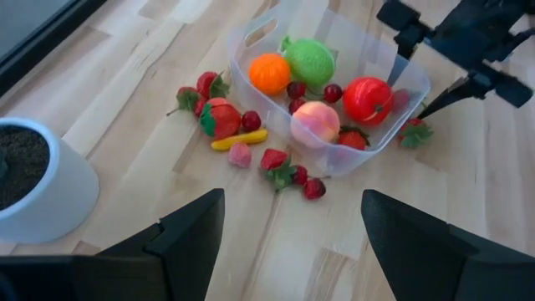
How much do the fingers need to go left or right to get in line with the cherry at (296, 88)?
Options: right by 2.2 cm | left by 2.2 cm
right by 2.2 cm

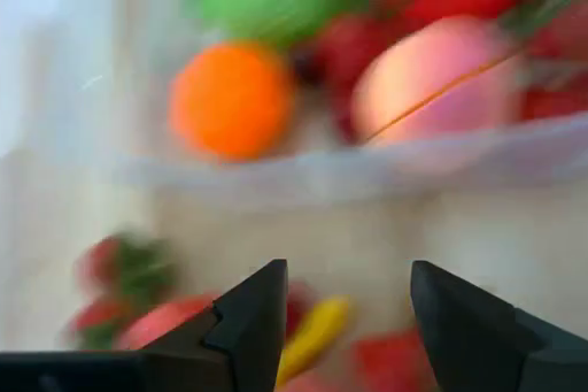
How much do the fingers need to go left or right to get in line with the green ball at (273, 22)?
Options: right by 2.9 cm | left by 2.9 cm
left by 2.9 cm

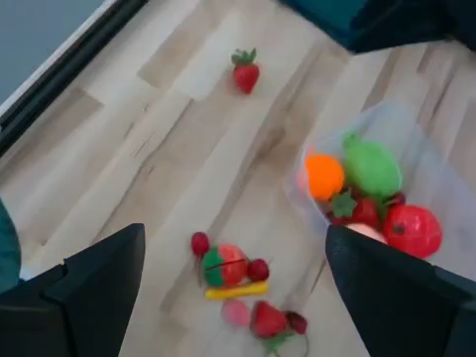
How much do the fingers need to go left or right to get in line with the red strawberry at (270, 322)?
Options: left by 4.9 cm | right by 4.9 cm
right by 4.9 cm

